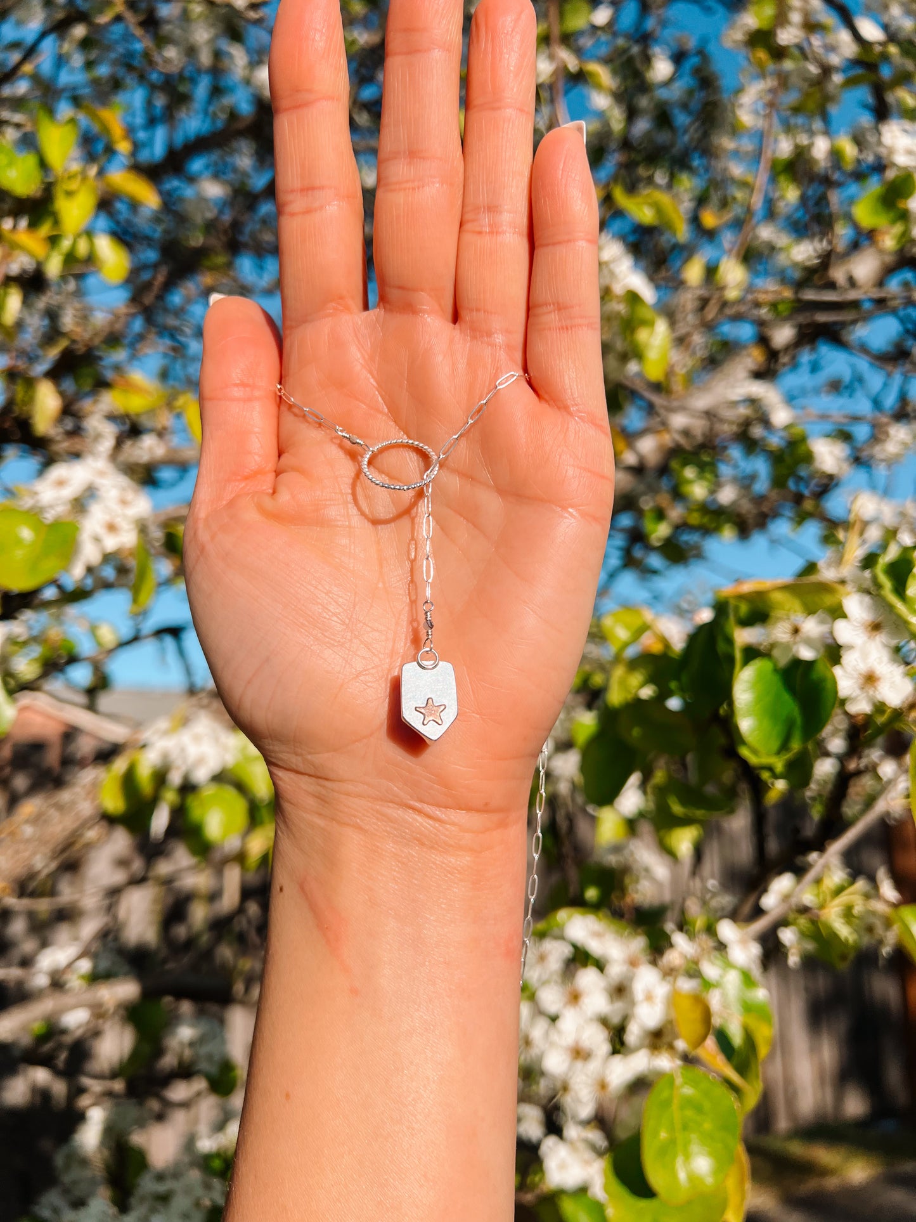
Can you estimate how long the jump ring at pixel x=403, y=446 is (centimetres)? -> ~1.6 cm.
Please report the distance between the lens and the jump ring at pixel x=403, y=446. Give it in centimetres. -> ~26.0 cm.
